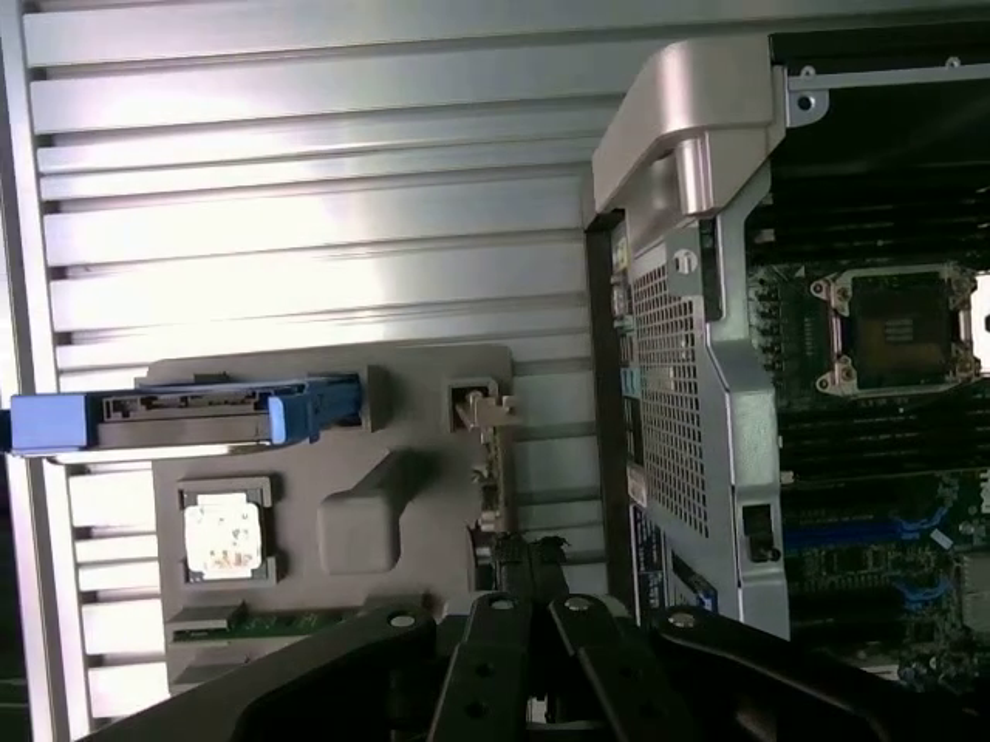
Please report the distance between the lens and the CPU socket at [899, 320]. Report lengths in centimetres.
35.3 cm

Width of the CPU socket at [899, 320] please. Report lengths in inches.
3.2 in

